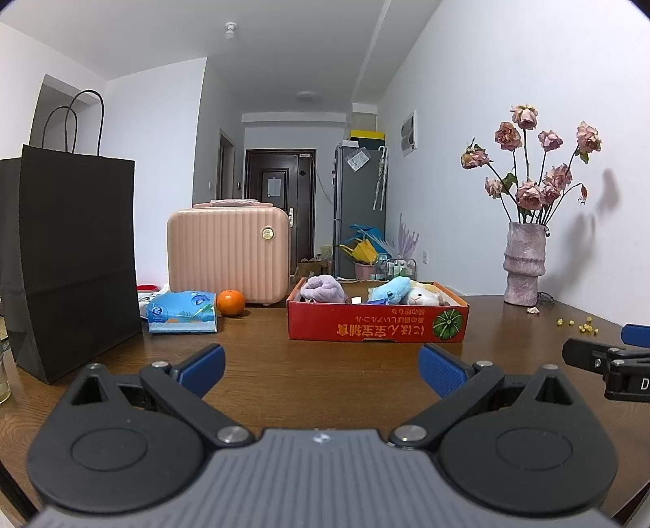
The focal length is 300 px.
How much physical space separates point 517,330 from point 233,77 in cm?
380.2

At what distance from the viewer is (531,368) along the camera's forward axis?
38.6 cm

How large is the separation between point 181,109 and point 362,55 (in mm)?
1920

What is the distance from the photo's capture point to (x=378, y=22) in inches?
72.72

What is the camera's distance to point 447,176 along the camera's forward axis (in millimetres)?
1731

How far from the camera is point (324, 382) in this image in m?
0.388

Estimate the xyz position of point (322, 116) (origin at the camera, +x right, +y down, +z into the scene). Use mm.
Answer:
(1, -2474, 4417)

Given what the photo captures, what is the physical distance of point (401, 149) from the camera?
266.2cm

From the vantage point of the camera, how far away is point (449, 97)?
61.31 inches

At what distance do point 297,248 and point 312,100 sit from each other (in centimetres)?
240.4

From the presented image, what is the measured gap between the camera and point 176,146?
2601mm

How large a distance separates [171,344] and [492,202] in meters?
1.376

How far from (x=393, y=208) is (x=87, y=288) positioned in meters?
2.905

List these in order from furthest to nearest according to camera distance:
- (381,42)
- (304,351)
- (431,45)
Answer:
1. (381,42)
2. (431,45)
3. (304,351)

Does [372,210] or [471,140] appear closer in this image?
[471,140]

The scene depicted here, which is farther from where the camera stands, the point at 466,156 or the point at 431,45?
the point at 431,45

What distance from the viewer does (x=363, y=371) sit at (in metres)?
0.418

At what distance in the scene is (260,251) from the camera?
697mm

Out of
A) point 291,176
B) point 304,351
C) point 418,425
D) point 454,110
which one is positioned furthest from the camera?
point 291,176

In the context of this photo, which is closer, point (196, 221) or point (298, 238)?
point (196, 221)

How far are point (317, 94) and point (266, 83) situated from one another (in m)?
0.757

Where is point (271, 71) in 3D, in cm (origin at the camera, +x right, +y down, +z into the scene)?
(-59.2, -232.1, 293.3)

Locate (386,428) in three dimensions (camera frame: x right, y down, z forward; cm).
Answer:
(6.7, 16.7, 28.8)
